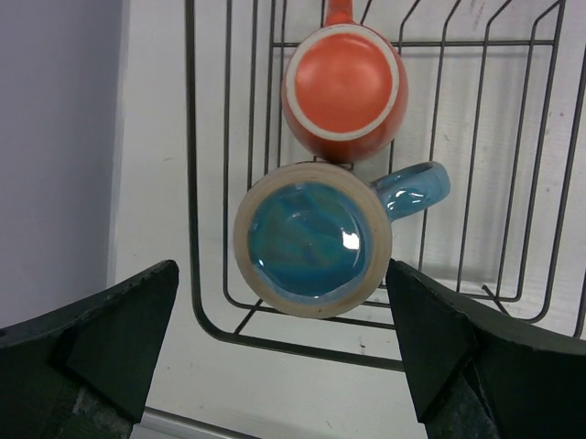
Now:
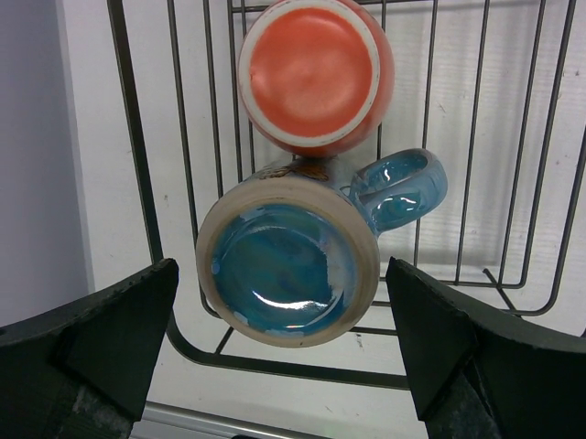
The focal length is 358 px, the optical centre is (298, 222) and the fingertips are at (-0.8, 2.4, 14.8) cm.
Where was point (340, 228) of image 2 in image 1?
[360, 206]
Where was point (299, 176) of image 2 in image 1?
[328, 163]
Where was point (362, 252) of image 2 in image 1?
[376, 229]
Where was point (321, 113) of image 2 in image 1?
[349, 114]
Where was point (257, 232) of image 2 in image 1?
[289, 208]
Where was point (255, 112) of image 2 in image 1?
[295, 110]
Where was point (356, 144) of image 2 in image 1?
[372, 153]
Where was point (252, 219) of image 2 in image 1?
[286, 196]
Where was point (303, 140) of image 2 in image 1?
[333, 135]
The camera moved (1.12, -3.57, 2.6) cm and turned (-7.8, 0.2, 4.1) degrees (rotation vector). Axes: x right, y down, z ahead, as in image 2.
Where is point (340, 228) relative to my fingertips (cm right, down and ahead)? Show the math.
In image 1: (360, 206)
Lens distortion: small
Corrected for the turn = (360, 206) rotated by (7.8, -0.2, -4.1) degrees = (357, 152)
Shift in y = 152 - 228 = -76 px
Pixels from centre = 152 - 222 = -70 px
Depth = (focal length * move down - pixels from centre * move ahead) / shift = (358 * (-3.57) - (-70) * 2.6) / (-76) = (-1278.06 - (-182)) / (-76) = -1096.06 / (-76) = 14.4 cm
Right of the camera = (x - centre x) * depth / focal length = (340 - 298) * 14.4 / 358 = 1.7 cm
Down from the camera = (y - centre y) * depth / focal length = (228 - 222) * 14.4 / 358 = 0.2 cm
Offset = (right, down, depth) - fingertips = (1.7, 0.2, 14.4) - (-0.8, 2.4, 14.8) = (2.5, -2.2, -0.4) cm
Between the fingers? maybe
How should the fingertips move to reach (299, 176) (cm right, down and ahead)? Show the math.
In image 1: (328, 163)
Lens distortion: small
Corrected for the turn = (328, 163) rotated by (7.8, -0.2, -4.1) degrees = (321, 109)
Shift in y = 109 - 176 = -67 px
Pixels from centre = 109 - 222 = -113 px
Depth = (focal length * move down - pixels from centre * move ahead) / shift = (358 * (-3.57) - (-113) * 2.6) / (-67) = (-1278.06 - (-293.8)) / (-67) = -984.26 / (-67) = 14.7 cm
Right of the camera = (x - centre x) * depth / focal length = (299 - 298) * 14.7 / 358 = 0.0 cm
Down from the camera = (y - centre y) * depth / focal length = (176 - 222) * 14.7 / 358 = -1.9 cm
Offset = (right, down, depth) - fingertips = (0.0, -1.9, 14.7) - (-0.8, 2.4, 14.8) = (0.8, -4.3, -0.1) cm
Between the fingers? no
